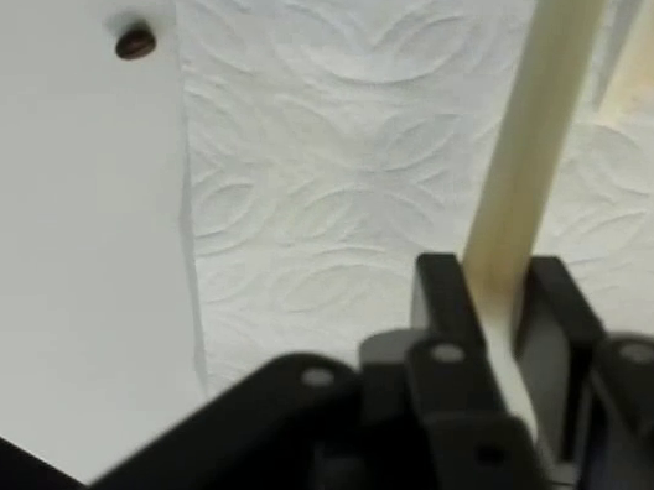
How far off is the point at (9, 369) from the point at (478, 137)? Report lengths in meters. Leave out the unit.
0.187

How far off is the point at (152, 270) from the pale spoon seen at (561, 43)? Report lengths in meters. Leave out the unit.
0.159

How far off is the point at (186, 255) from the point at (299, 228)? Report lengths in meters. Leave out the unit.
0.038

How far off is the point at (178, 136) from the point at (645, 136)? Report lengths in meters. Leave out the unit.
0.118

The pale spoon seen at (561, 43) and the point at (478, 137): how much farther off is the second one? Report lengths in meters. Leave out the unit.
0.076

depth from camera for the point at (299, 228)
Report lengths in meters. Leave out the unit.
0.254

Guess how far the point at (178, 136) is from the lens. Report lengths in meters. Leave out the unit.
0.239

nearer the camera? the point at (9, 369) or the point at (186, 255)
point at (186, 255)

